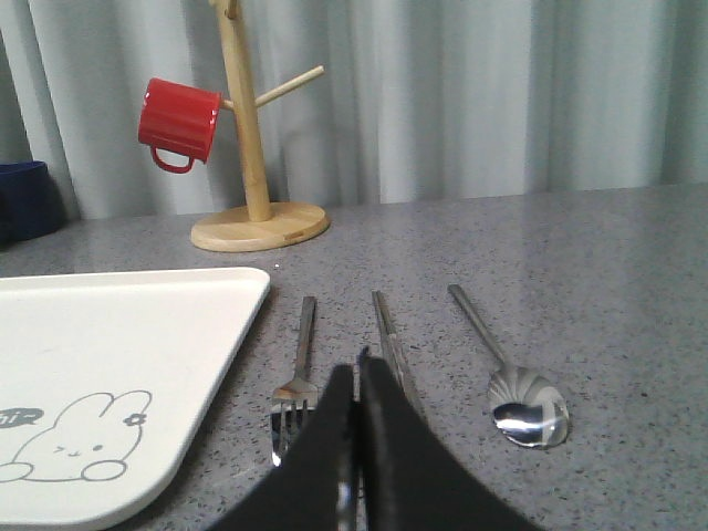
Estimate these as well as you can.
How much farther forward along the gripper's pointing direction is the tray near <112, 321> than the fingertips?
26.2 cm
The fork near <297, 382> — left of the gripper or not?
Yes
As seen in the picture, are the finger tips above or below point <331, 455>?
Above
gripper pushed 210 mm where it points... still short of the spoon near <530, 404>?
No
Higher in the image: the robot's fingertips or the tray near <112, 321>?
The tray near <112, 321>
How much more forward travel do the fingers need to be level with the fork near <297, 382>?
14.9 cm
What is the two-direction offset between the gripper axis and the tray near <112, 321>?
Left by 18.1 cm; down by 11.9 cm
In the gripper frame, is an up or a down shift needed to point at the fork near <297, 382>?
Down
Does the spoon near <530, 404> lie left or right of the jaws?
Right
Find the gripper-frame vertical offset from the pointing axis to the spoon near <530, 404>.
Down by 9.8 cm
